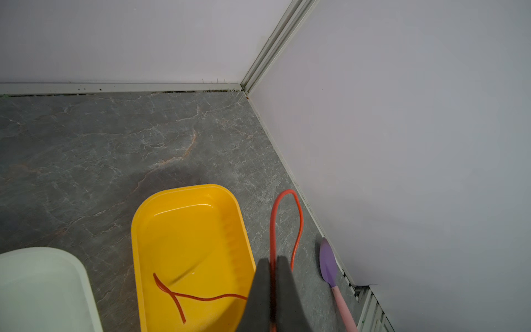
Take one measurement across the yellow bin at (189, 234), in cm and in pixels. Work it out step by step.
Real span ≈ 17.0 cm
Edges: (133, 265), (252, 254)
Apparent span = √((252 − 133)² + (265 − 254)²) = 120 px
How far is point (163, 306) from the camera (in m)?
0.275
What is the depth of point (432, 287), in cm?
46.1
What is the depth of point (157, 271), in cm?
28.8
